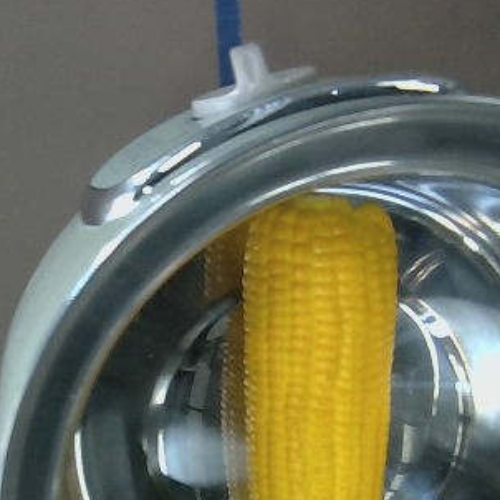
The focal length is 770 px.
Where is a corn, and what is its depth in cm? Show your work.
Position in the image: (322, 255)
Edges: (247, 438), (386, 438)
Apparent span = 386 - 247 = 139 px
Real span ~ 4.6 cm
Distance = focal length * real span / apparent span = 770 * 4.6 / 139 = 25.5 cm
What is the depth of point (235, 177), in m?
0.193
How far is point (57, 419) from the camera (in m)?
0.198
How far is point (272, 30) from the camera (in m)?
0.309
